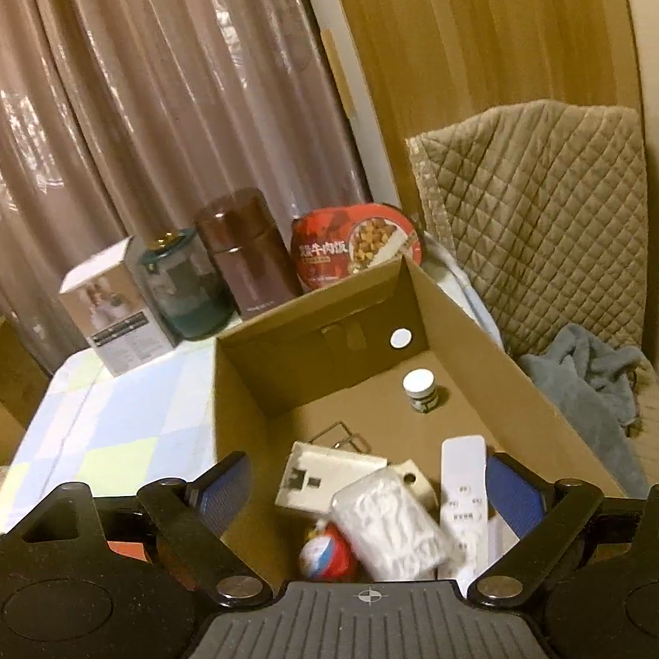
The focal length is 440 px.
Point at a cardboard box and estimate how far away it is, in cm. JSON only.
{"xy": [105, 294], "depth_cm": 60.5}
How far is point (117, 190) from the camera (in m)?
1.272
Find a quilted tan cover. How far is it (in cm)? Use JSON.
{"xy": [533, 193], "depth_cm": 64.4}
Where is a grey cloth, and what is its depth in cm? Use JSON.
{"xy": [582, 374], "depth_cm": 66.4}
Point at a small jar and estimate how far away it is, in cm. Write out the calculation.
Location: (421, 391)
Endpoints: (415, 369), (427, 412)
Apparent size = sqrt((427 - 415)^2 + (412 - 369)^2) = 45 px
Actual size: about 4.6 cm
Depth = focal length * actual size / apparent size = 440 * 4.6 / 45 = 45.0 cm
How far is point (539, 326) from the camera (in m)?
0.768
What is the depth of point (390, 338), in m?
0.495
